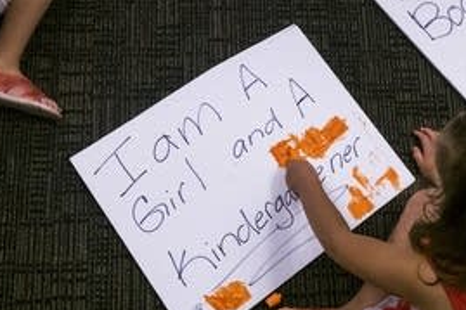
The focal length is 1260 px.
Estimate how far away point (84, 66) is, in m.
2.280
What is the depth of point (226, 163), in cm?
219.0
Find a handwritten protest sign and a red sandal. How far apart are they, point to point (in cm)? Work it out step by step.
Handwritten protest sign: at (238, 179), depth ≈ 218.3 cm
Red sandal: at (11, 92), depth ≈ 217.9 cm
Difference in the image plane ≈ 42.0 cm
Depth difference = 218.3 − 217.9 = 0.4 cm
Total distance = √(difference in the image plane² + depth difference²) = √(42.0² + 0.4²) = 42.0 cm
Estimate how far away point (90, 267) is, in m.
2.141
